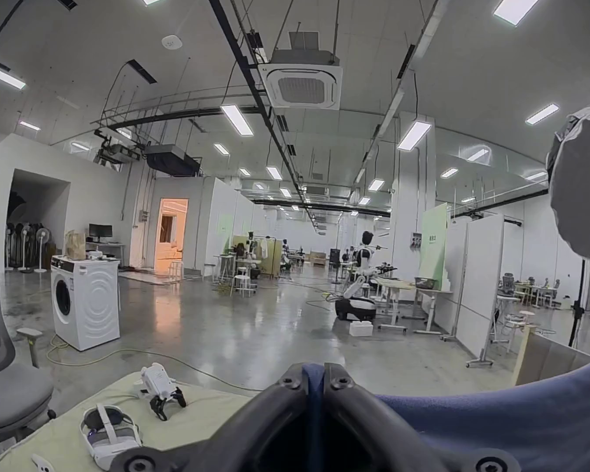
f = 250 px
Range to the point at (x=192, y=343)? I need it in feet. Answer in JSON. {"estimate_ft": 8.1}
ok so the point at (x=370, y=255) and the point at (x=390, y=139), which one is further away from the camera in this shot
Answer in JSON. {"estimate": "point at (x=390, y=139)"}
Measure the point at (x=350, y=57) to the point at (x=370, y=255), straight line. I need it in feet. Answer in JSON. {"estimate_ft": 13.4}
At what distance from the camera does the point at (x=350, y=57) appear? I need it in feet. Answer in JSON. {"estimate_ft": 14.0}
How far off is the point at (x=160, y=251) from the point at (x=370, y=152)? I need it in feet. Answer in JSON. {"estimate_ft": 22.5}
